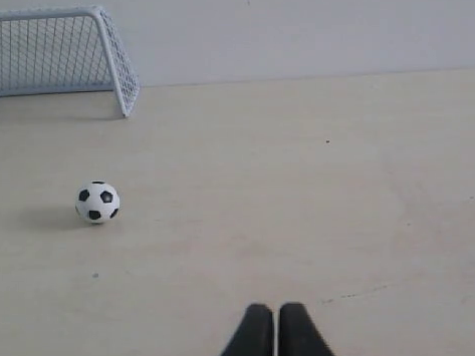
In image terms, the vertical direction the goal must move to reach the ball is down.
The depth of the goal relative to the ball, from the camera's perspective: farther.
